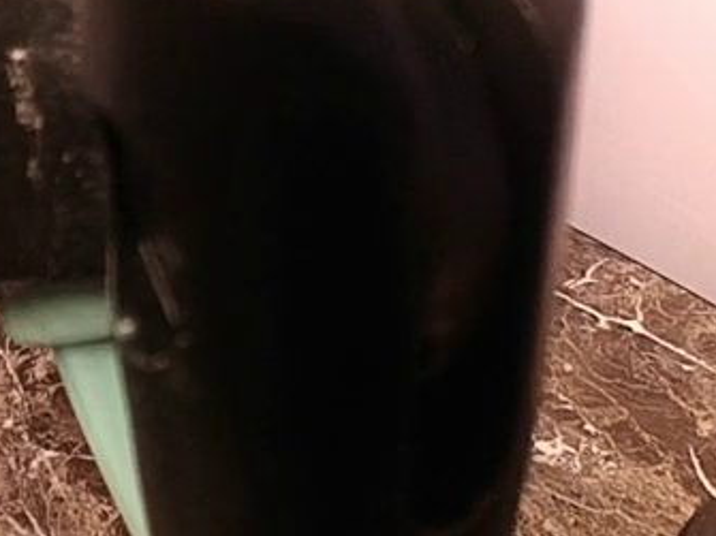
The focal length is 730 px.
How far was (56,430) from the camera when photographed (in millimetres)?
417

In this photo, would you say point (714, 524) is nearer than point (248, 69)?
No

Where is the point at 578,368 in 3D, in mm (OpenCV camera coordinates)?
(154, 70, 495)

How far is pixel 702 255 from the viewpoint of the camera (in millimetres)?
599

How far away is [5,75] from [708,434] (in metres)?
0.48

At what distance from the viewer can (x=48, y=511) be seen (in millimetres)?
362

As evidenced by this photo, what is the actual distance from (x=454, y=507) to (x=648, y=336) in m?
0.53

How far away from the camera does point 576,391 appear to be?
47.3 centimetres

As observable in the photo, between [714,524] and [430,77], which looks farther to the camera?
[714,524]

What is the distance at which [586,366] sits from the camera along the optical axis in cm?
49.5

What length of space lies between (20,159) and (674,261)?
65.5 cm

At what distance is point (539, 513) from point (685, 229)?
0.34 metres

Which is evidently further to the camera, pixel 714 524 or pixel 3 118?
pixel 714 524

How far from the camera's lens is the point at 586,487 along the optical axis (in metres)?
0.40

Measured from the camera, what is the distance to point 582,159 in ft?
2.22

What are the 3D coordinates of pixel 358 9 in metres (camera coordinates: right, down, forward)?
(0.000, -0.014, 0.038)

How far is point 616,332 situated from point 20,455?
1.397 feet

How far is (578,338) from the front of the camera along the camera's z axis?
0.53 m

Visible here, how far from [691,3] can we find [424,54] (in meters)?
0.60

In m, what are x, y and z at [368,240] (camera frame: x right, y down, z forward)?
(0.001, -0.002, 0.041)

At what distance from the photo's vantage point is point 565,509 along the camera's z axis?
0.39 m
